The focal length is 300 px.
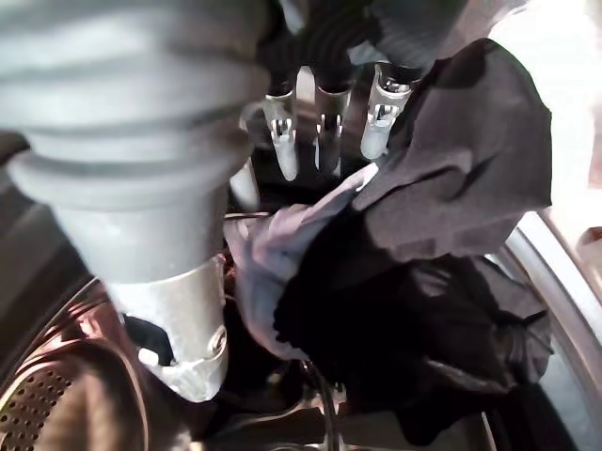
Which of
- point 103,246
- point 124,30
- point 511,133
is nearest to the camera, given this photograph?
point 124,30

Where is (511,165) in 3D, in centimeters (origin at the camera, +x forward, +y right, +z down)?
(14.5, 10.9, -3.6)

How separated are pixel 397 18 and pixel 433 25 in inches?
0.40

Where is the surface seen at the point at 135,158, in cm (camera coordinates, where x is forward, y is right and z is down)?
(4.6, -2.3, -1.3)

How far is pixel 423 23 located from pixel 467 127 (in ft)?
0.343

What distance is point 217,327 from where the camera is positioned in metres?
0.083

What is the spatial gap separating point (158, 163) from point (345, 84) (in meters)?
0.099

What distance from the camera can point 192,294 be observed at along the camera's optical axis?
7.1cm

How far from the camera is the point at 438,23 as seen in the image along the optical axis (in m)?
0.065

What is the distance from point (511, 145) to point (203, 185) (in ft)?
0.513

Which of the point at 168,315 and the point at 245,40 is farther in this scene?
the point at 168,315

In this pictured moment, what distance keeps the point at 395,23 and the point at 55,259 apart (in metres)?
0.193

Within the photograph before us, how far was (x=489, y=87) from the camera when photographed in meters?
0.141

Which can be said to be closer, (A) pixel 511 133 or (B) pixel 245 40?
(B) pixel 245 40

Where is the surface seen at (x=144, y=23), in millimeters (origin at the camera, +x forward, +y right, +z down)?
(35, -17, -26)

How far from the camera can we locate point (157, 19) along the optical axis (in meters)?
0.036

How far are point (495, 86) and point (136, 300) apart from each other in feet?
0.569

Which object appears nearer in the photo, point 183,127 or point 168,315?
point 183,127

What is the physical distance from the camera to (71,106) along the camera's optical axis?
0.130 ft

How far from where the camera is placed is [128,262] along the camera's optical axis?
2.38 inches

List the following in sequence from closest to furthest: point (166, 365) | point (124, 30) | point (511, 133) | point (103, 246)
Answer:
1. point (124, 30)
2. point (103, 246)
3. point (166, 365)
4. point (511, 133)

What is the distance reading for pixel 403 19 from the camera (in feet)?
0.201

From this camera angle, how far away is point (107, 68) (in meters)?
0.037
